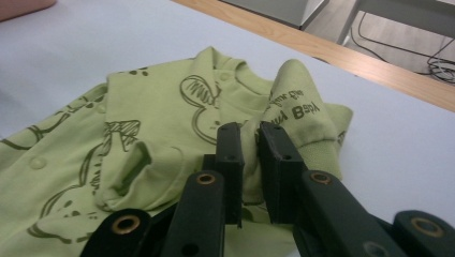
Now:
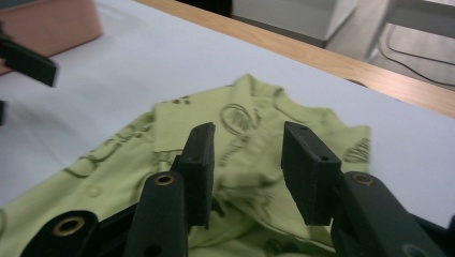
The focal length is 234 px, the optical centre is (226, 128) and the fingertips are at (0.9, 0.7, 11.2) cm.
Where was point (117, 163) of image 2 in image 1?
[64, 134]
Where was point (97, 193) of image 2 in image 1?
[40, 165]
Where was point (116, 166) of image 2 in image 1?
[63, 137]
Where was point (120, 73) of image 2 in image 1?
[75, 44]
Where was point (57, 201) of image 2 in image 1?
out of view
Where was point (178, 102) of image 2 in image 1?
[135, 73]
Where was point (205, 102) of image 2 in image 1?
[164, 73]
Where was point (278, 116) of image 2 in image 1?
[239, 88]
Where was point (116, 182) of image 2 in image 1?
[63, 154]
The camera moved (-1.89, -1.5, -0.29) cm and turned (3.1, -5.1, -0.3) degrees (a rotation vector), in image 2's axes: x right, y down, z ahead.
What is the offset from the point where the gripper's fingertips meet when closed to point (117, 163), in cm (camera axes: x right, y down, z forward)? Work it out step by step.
In image 1: (64, 134)
Lens distortion: small
With the camera's turn undone = (64, 134) rotated by (-3.1, 5.1, 0.3) degrees = (93, 145)
Parallax in x = 93 − 117 = -24 px
Pixels from centre = 93 − 226 = -133 px
Depth = (focal length × move right − pixels from centre × move ahead) ÷ parallax = (234 × (-1.89) − (-133) × (-0.29)) ÷ (-24) = (-442.26 − 38.57) ÷ (-24) = -480.83 ÷ (-24) = 20.0 cm
Right of the camera = (x − centre x) × depth ÷ focal length = (117 − 226) × 20.0 ÷ 234 = -9.3 cm
Down from the camera = (y − centre y) × depth ÷ focal length = (163 − 128) × 20.0 ÷ 234 = 3.0 cm
Offset = (right, down, depth) − fingertips = (-9.3, 3.0, 20.0) − (0.9, 0.7, 11.2) = (-10.2, 2.3, 8.8) cm
Between the fingers? no
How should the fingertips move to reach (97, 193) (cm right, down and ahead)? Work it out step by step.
In image 1: (40, 165)
Lens distortion: small
With the camera's turn undone = (40, 165) rotated by (-3.1, 5.1, 0.3) degrees = (70, 174)
Parallax in x = 70 − 97 = -27 px
Pixels from centre = 70 − 226 = -156 px
Depth = (focal length × move right − pixels from centre × move ahead) ÷ parallax = (234 × (-1.89) − (-156) × (-0.29)) ÷ (-27) = (-442.26 − 45.24) ÷ (-27) = -487.5 ÷ (-27) = 18.1 cm
Right of the camera ≈ -10.2 cm
Down from the camera ≈ 5.1 cm
Offset = (right, down, depth) − fingertips = (-10.2, 5.1, 18.1) − (0.9, 0.7, 11.2) = (-11.1, 4.4, 6.9) cm
Between the fingers? no
